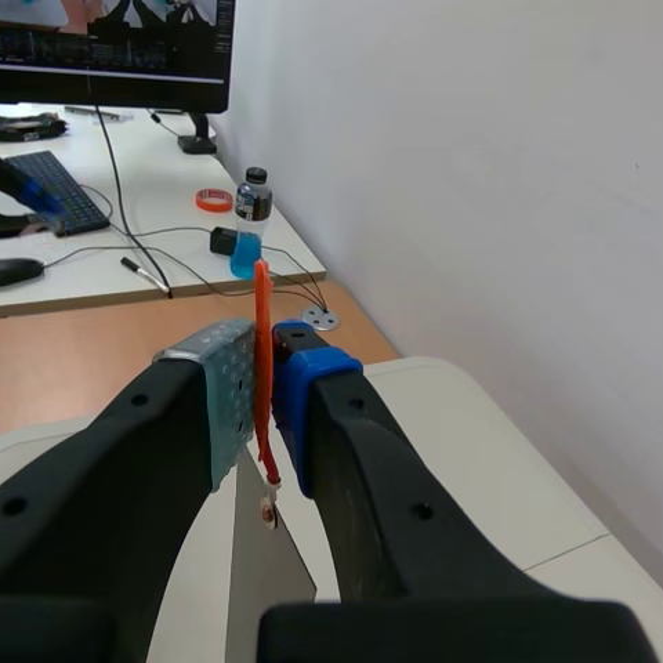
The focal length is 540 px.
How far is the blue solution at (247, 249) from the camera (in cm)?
110.3
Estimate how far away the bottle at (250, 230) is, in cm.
109.9
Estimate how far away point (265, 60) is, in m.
1.35
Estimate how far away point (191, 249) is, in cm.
116.2
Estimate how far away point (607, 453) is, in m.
0.65
